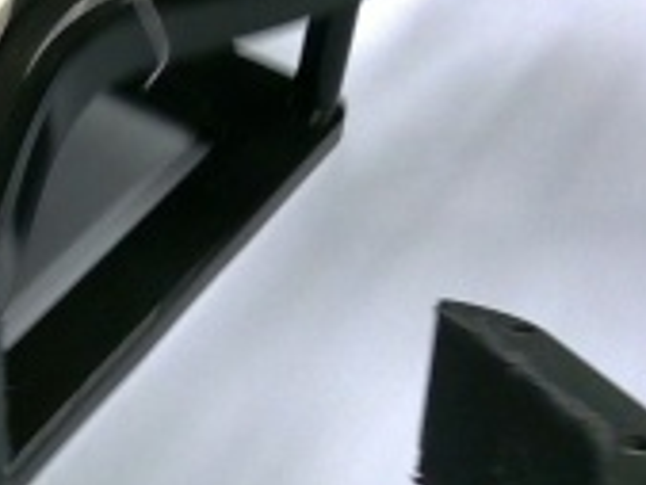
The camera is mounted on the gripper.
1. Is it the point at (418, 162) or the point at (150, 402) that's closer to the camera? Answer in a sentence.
For the point at (418, 162) versus the point at (150, 402), closer to the camera is the point at (150, 402).
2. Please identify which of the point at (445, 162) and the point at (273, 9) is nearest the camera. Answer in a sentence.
Between the point at (445, 162) and the point at (273, 9), the one more in the foreground is the point at (273, 9).
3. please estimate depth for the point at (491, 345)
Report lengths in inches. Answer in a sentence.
From the lens, the point at (491, 345) is about 3.8 inches away.
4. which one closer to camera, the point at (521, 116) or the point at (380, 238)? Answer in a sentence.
In the comparison between the point at (521, 116) and the point at (380, 238), the closer to the camera is the point at (380, 238).
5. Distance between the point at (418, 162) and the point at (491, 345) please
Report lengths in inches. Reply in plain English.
Straight-line distance, the point at (418, 162) to the point at (491, 345): 9.0 inches.
